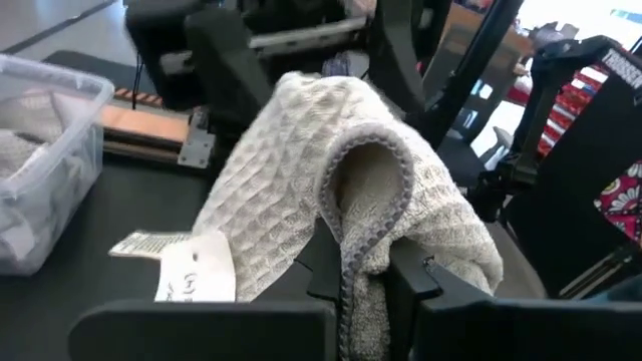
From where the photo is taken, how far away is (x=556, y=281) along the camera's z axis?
71.12 inches

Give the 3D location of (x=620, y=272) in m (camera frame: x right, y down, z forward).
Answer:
(1.436, 0.426, 1.557)

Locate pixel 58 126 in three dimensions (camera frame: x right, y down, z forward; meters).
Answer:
(-0.357, -0.077, 0.433)

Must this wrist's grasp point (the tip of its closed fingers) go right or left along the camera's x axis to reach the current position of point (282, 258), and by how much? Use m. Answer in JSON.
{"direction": "left", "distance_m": 0.024}

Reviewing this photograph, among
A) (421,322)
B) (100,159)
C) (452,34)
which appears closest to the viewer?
(421,322)

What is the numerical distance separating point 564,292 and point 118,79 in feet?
9.153

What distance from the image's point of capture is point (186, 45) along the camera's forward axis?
171 mm

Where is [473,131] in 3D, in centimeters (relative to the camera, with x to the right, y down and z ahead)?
(99.0, -34.5, 213.3)

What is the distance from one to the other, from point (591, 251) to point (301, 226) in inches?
83.78

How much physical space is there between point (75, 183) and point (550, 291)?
224.0 centimetres

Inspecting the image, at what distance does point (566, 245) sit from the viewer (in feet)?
5.865

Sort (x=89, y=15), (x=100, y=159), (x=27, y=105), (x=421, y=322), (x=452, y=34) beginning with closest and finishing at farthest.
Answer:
1. (x=421, y=322)
2. (x=27, y=105)
3. (x=100, y=159)
4. (x=452, y=34)
5. (x=89, y=15)

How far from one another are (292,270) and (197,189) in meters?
0.530

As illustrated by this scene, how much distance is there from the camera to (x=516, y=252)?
6.969ft

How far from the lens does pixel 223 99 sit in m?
0.174

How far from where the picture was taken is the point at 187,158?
57.7 cm

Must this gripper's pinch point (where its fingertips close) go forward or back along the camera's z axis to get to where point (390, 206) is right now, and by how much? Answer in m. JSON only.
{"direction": "back", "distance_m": 0.028}

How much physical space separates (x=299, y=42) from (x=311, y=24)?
1.3 cm

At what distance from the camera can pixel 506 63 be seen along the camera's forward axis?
6.548 ft

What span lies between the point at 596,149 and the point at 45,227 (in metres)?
2.281

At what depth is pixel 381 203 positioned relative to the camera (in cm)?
8.3

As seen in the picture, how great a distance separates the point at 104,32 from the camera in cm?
274.3

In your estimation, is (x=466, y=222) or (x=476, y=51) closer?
(x=466, y=222)

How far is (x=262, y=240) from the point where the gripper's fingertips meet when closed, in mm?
32

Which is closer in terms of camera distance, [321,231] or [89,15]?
[321,231]

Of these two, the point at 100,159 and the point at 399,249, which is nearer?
the point at 399,249

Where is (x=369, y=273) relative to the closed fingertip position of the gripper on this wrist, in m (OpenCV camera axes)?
(0.001, 0.002, -0.032)
